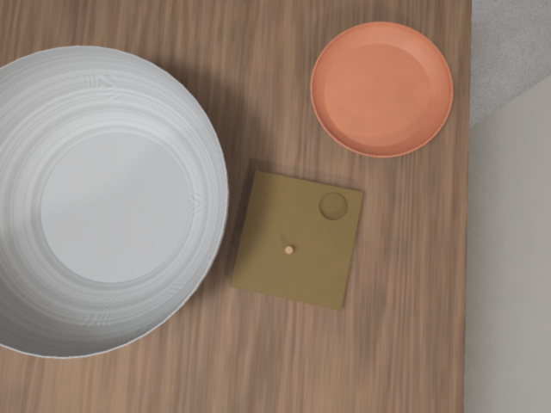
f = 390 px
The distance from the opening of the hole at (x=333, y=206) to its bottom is 0.005 metres.
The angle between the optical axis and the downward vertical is 7°.
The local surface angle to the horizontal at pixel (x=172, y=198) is 0°.
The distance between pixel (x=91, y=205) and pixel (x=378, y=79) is 0.324 metres.
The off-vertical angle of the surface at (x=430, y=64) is 51°.
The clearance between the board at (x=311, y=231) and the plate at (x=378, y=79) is 0.036 metres.
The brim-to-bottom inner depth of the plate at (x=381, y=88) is 0.015 metres.
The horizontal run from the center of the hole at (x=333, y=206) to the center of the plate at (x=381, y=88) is 0.128 metres.
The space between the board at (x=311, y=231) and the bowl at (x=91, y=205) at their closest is 0.035 metres.
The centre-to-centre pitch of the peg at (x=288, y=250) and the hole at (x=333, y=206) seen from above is 0.062 metres.
